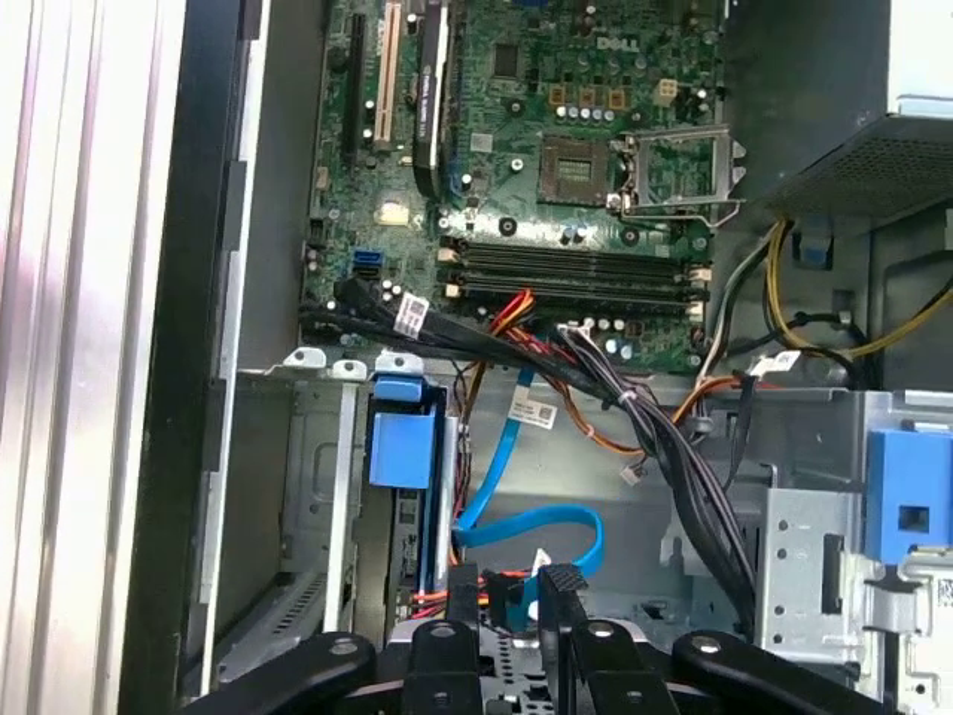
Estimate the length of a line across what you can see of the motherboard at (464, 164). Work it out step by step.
Actual size ≈ 24.6 cm
Opposite edges: (316, 150), (729, 191)
Size in the image = √((729 − 316)² + (191 − 150)²) = 415 px
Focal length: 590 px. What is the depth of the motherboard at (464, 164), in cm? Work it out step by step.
Distance from the camera = focal length × actual size / size in the image = 590 × 24.6 / 415 = 35.0 cm
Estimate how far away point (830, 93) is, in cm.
26.0
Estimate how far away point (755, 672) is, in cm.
10.0
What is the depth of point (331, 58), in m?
0.360
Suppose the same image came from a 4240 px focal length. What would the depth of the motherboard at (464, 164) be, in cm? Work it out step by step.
Distance from the camera = focal length × actual size / size in the image = 4240 × 24.6 / 415 = 251.3 cm
